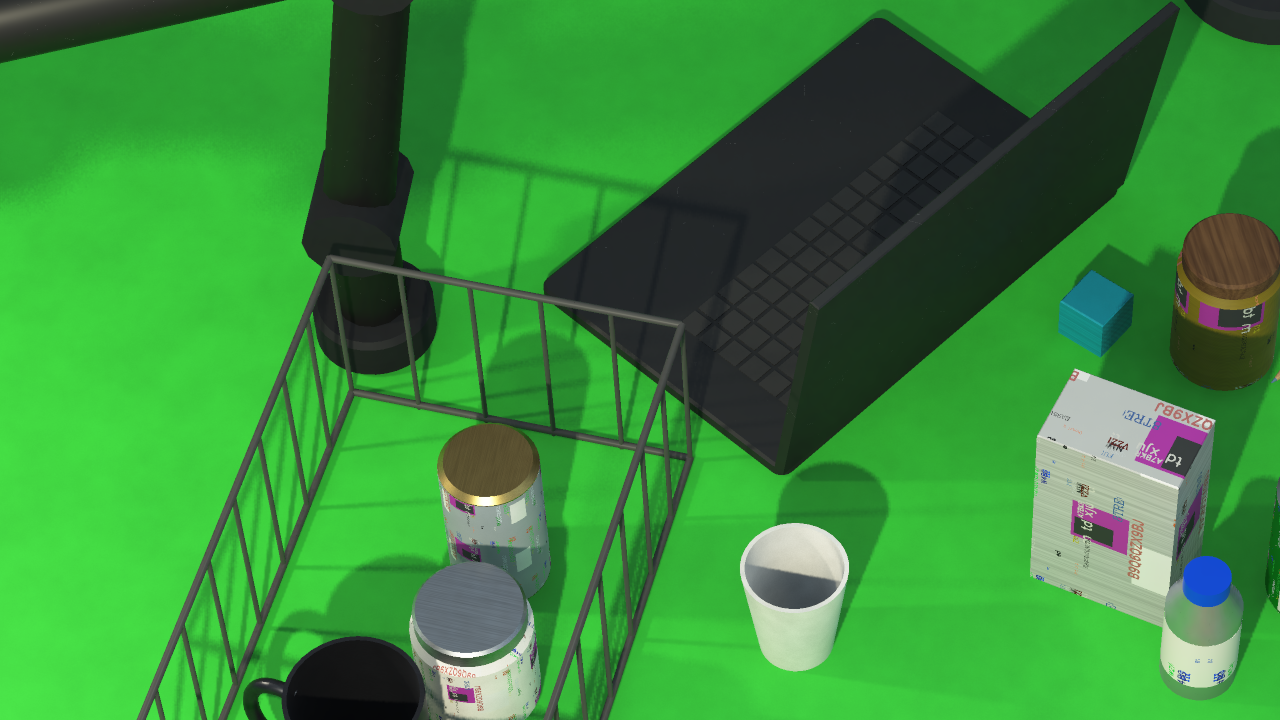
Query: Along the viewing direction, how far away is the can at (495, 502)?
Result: about 2.66 meters
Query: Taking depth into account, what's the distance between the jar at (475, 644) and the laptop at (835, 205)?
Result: about 0.49 meters
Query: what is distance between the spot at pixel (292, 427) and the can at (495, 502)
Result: about 0.16 meters
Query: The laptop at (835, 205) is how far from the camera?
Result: about 2.93 meters
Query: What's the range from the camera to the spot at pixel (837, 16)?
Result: about 3.06 meters
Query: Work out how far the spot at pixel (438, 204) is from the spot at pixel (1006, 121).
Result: about 0.41 meters
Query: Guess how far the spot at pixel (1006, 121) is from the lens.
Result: about 2.97 meters
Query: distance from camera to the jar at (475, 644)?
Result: about 2.62 meters
